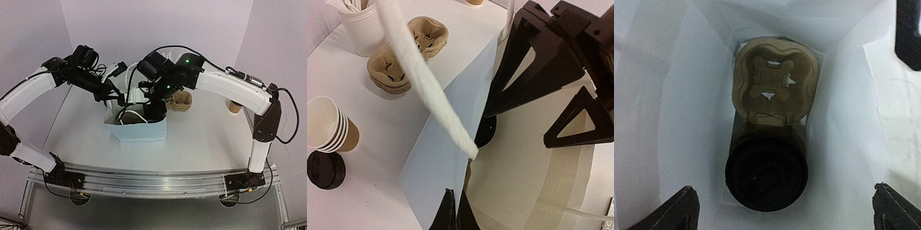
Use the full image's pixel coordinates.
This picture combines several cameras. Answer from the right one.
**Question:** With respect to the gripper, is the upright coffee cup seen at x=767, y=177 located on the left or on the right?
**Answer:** I'm going with left.

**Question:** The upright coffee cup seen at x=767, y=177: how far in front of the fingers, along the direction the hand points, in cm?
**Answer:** That'd be 9.3 cm.

